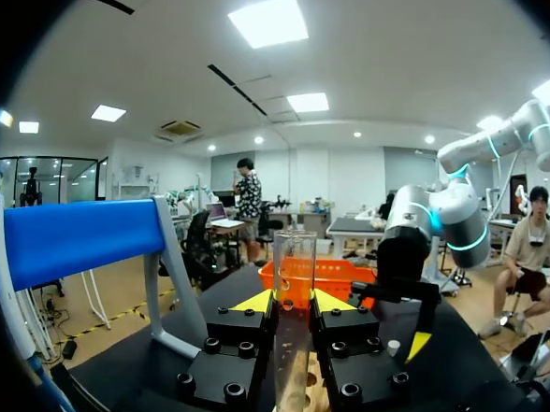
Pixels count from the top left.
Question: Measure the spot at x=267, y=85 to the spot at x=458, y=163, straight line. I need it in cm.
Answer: 264.6 centimeters.

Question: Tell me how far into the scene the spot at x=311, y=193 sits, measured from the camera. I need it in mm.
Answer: 5243 millimeters.

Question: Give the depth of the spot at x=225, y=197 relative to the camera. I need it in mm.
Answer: 6039 millimeters.

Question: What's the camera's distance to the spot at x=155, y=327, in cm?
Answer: 27.3 centimeters.

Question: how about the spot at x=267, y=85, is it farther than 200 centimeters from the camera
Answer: Yes.

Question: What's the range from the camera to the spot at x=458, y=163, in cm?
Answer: 43.9 centimeters.

